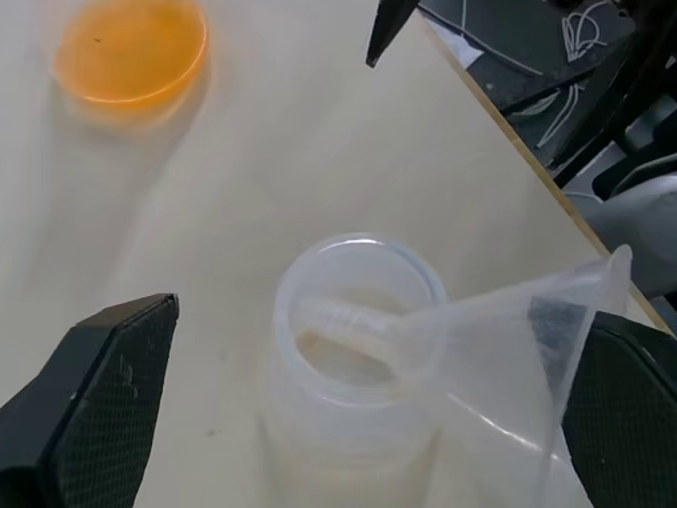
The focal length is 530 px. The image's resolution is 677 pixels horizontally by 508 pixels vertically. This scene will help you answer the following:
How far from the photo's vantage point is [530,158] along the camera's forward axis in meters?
0.326

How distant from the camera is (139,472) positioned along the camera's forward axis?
0.256 ft

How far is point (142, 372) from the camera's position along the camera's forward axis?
0.261 ft

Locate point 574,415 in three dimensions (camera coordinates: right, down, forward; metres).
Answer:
(0.040, 0.028, 0.090)

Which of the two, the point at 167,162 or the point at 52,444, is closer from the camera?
the point at 52,444

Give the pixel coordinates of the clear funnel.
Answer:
[498,347]

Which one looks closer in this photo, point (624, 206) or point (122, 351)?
point (122, 351)

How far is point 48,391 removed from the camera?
0.062 m

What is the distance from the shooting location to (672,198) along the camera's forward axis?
1.517 feet

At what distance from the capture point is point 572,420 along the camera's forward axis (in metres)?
0.091

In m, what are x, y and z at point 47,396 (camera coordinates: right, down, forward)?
(-0.036, 0.017, 0.061)

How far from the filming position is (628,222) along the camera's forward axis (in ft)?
1.622

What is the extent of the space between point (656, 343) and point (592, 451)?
0.021 metres

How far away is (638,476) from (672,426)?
0.035ft

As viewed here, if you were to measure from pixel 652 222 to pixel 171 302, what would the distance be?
19.24 inches

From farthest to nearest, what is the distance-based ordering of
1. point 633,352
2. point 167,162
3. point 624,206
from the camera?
point 624,206
point 167,162
point 633,352

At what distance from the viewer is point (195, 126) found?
1.061 feet
